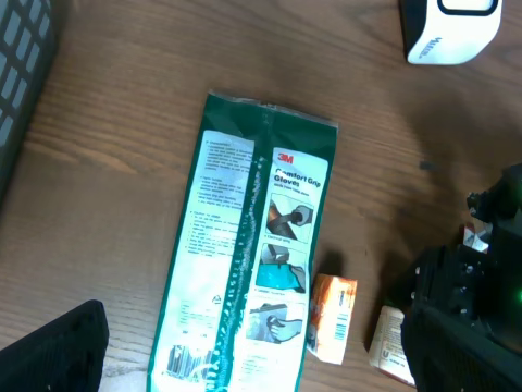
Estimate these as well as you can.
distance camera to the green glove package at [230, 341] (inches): 12.2
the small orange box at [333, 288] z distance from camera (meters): 0.323
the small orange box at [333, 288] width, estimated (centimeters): 3.5
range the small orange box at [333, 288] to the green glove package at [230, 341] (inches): 4.1
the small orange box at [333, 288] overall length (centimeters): 7.5
